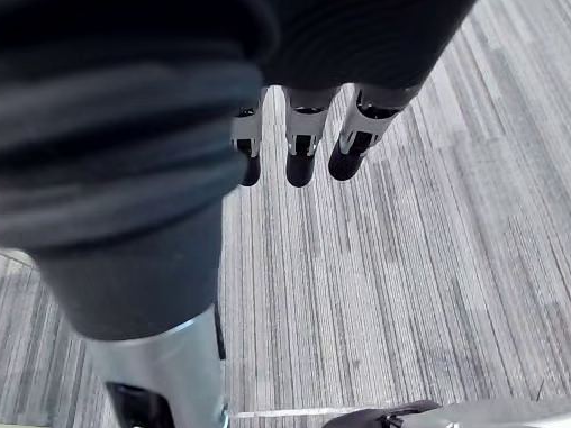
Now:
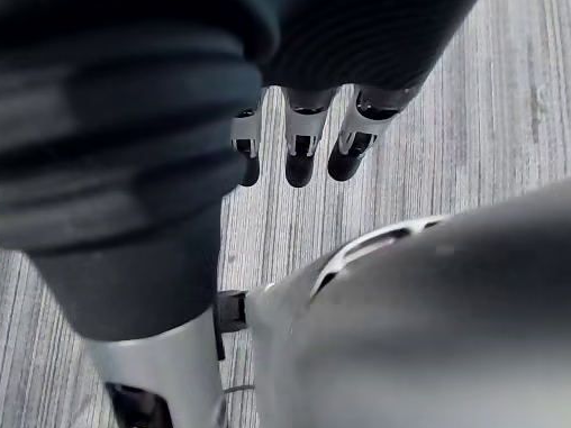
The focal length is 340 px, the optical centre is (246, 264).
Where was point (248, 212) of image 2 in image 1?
[363, 313]
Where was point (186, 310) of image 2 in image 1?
on the gripper
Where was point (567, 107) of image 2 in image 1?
out of view
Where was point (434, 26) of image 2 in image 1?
on the gripper
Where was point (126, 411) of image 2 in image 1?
on the gripper
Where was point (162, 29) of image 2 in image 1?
on the gripper
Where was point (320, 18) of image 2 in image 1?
on the gripper
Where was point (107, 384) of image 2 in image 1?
on the gripper
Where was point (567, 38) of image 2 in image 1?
out of view
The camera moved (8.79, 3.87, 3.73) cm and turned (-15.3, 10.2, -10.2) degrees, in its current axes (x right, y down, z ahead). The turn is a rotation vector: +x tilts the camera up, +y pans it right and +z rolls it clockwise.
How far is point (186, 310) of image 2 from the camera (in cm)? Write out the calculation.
Match in image 1: it moves with the camera, so can't triangulate
Depth: about 5.9 cm
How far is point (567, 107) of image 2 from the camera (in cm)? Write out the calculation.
Match in image 1: out of view, so can't triangulate
Depth: about 59.7 cm
